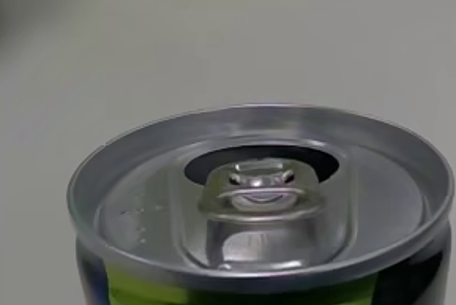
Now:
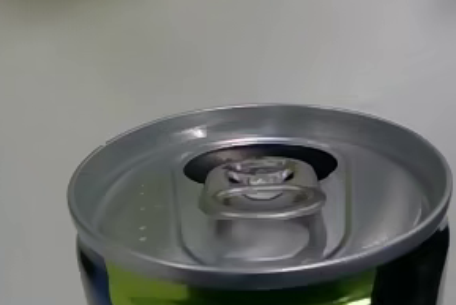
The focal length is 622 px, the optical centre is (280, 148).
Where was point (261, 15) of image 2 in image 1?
out of view
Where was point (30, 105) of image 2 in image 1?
out of view
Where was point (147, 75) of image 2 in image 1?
out of view
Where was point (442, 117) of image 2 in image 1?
out of view
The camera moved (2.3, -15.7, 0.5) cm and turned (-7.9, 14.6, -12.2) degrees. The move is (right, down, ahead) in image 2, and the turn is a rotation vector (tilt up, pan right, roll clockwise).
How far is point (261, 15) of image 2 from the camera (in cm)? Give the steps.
In image 1: out of view, so can't triangulate
Depth ~ 44.5 cm
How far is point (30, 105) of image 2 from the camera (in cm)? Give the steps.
In image 1: out of view, so can't triangulate
Depth ~ 33.0 cm
